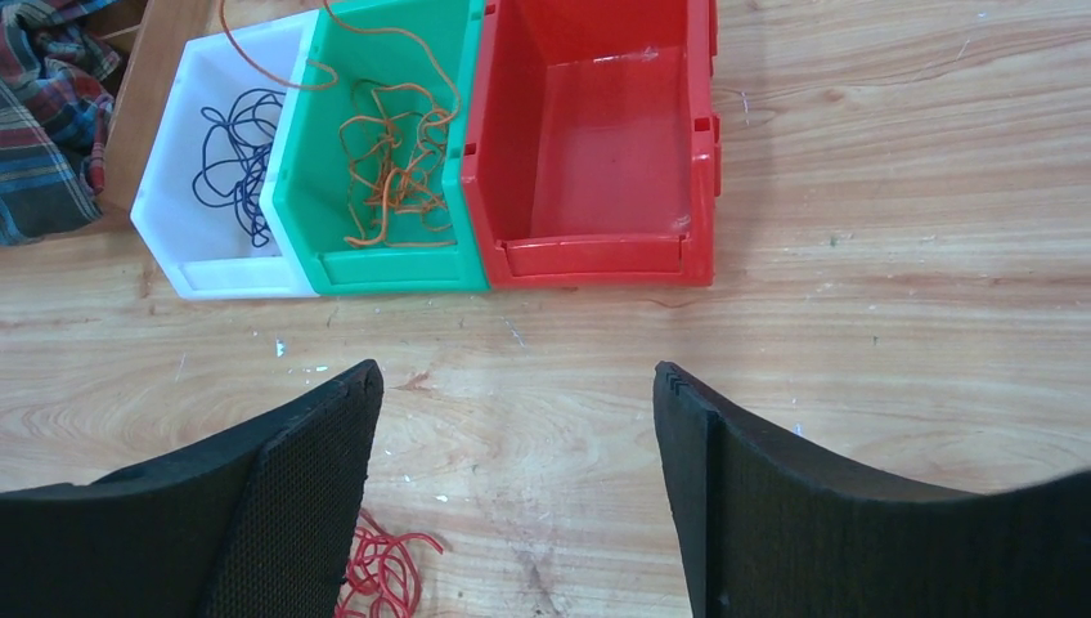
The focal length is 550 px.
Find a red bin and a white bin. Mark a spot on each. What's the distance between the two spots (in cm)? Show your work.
Red bin: pixel (592, 134), depth ≈ 35.1 cm
White bin: pixel (210, 260), depth ≈ 37.1 cm
Difference across the image ≈ 26.8 cm
Depth difference = 37.1 − 35.1 = 2.0 cm
Distance = √(difference across the image² + depth difference²) = √(26.8² + 2.0²) = 26.9 cm
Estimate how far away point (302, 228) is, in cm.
32.7
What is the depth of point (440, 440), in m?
0.33
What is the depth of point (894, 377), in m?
0.26
